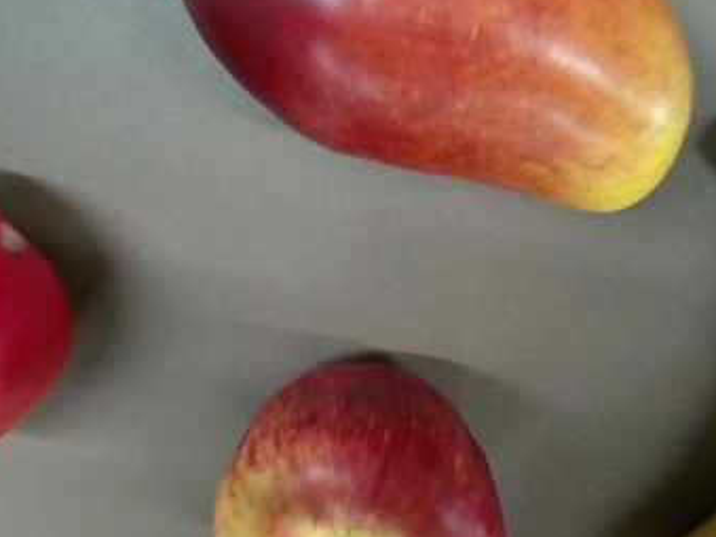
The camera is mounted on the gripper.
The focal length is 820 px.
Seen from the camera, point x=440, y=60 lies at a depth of 163 mm.
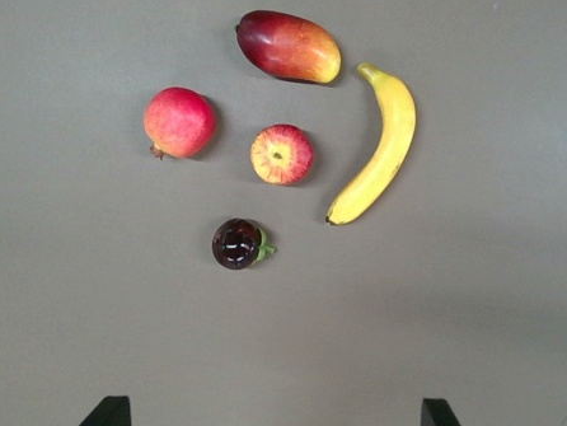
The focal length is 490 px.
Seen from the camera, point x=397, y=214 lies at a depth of 609 mm.
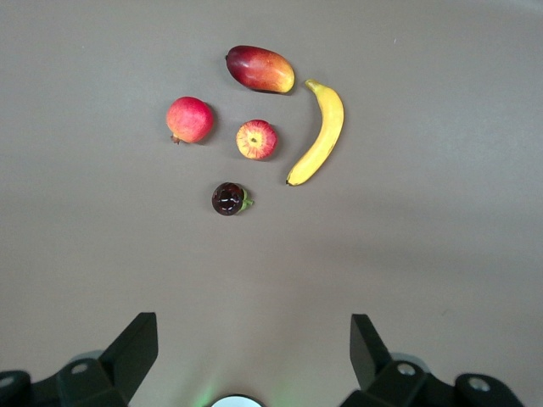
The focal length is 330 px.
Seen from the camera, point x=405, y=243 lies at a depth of 640 mm.
